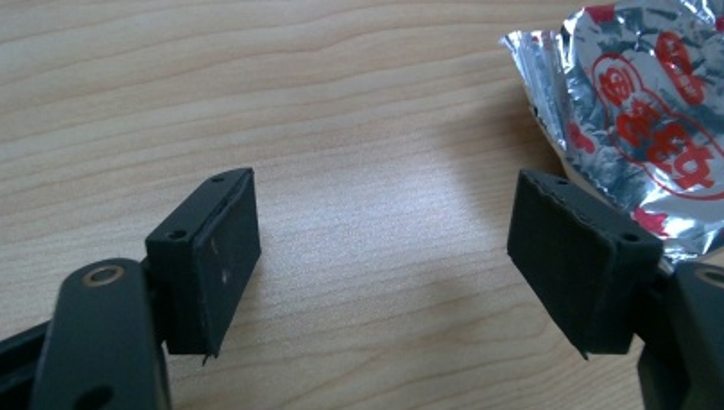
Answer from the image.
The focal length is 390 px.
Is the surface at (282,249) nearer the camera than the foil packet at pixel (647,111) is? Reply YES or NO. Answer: YES
